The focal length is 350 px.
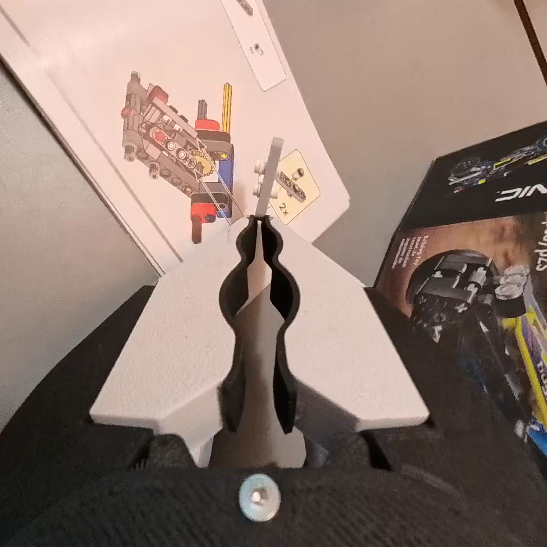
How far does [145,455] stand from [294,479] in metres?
0.025

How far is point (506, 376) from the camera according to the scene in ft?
0.413

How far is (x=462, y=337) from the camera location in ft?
0.475

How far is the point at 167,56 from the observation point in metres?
0.131

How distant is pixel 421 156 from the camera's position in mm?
227

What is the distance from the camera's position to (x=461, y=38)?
25.7 cm

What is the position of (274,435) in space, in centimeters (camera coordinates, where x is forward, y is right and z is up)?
(16.1, 0.0, -7.1)

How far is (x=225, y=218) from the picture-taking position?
5.78 inches

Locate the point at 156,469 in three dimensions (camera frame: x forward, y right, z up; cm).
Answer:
(5.4, -1.8, -2.9)

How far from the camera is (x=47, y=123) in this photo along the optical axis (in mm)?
110

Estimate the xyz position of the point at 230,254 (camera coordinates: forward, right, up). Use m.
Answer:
(0.106, -0.013, 0.006)

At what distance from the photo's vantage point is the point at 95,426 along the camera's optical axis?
0.207ft

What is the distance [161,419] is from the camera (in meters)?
0.064
